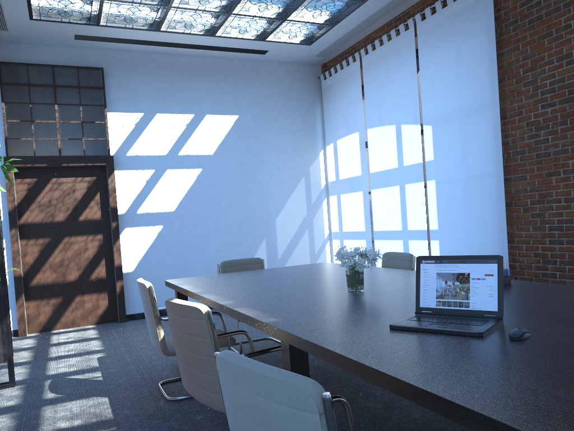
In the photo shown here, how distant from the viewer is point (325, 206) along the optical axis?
875 cm

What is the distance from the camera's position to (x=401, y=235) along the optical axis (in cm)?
690

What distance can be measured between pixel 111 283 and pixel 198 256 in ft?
4.40

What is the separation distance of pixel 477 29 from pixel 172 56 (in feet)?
14.7

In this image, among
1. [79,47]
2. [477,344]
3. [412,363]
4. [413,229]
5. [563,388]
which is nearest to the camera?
[563,388]

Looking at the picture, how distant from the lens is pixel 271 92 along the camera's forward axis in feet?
27.3

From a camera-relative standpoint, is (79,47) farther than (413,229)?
Yes

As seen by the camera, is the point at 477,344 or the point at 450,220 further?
the point at 450,220

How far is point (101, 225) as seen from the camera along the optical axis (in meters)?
7.28

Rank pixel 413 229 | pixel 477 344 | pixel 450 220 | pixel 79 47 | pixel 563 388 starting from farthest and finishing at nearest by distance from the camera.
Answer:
pixel 79 47
pixel 413 229
pixel 450 220
pixel 477 344
pixel 563 388

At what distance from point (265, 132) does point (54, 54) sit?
130 inches

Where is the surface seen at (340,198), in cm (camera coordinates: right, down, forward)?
(90, -62, 833)

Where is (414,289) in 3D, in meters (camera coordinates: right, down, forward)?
(0.81, 0.34, 3.14)

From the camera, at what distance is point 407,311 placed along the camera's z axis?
246cm

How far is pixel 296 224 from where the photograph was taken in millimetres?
8512

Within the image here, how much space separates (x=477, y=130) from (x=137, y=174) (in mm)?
4768

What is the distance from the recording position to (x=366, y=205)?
25.0ft

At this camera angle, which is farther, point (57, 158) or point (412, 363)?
point (57, 158)

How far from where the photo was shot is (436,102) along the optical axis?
6074 millimetres

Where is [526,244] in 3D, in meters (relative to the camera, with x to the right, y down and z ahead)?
(2.47, 0.10, 5.14)

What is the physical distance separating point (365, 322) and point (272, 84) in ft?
22.2

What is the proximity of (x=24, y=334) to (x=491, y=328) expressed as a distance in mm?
6546

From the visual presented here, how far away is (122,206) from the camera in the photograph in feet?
24.1
